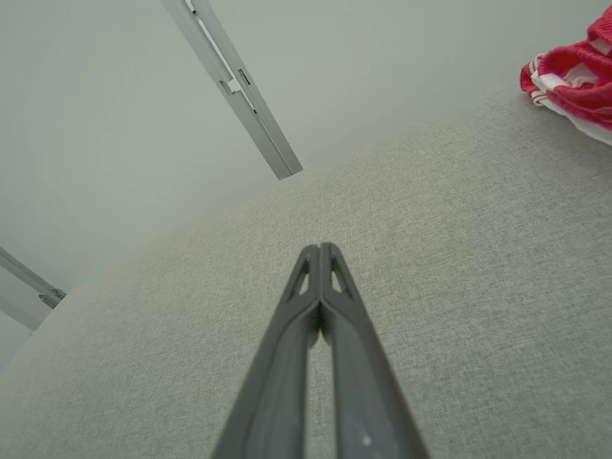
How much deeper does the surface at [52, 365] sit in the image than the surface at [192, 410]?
About 6.1 inches

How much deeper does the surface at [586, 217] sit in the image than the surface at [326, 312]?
About 4.2 inches

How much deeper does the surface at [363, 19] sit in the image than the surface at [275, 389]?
About 20.7 inches

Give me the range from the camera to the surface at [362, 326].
About 2.8 inches

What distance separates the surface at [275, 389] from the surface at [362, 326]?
About 0.9 inches

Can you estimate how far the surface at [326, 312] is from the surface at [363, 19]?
About 26.2 inches

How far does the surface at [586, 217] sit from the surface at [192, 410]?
About 11.3 inches

